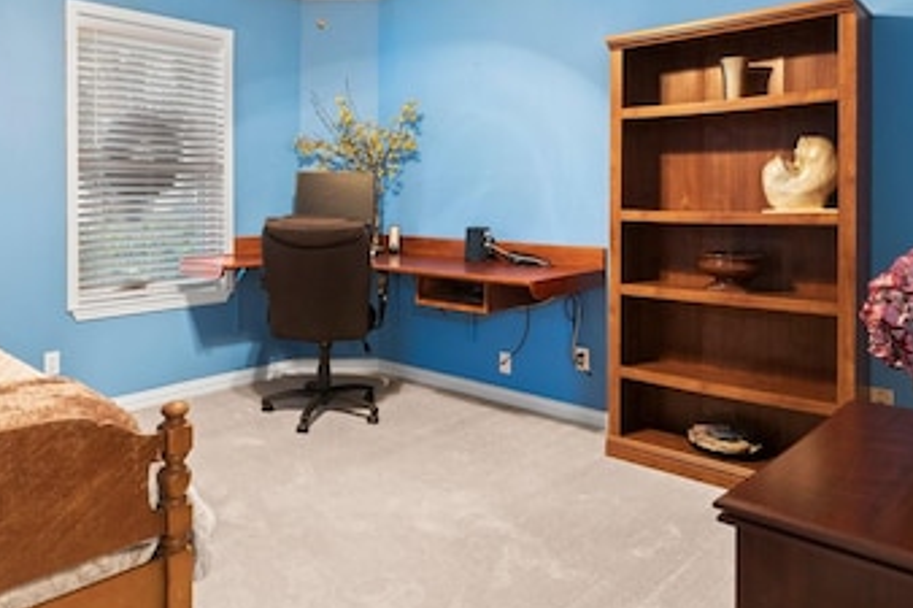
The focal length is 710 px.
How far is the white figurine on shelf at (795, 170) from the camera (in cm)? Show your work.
Opposite edges: (800, 136), (800, 213)
Actual span ≈ 28.8 cm
Span in the image = 213 − 136 = 77 px
Distance = focal length × actual span ÷ span in the image = 710 × 28.8 ÷ 77 = 265.6 cm
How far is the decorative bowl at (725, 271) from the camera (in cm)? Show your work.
Opposite edges: (697, 265), (761, 268)
Actual span ≈ 25.4 cm
Span in the image = √((761 − 697)² + (268 − 265)²) = 64 px
Distance = focal length × actual span ÷ span in the image = 710 × 25.4 ÷ 64 = 281.8 cm
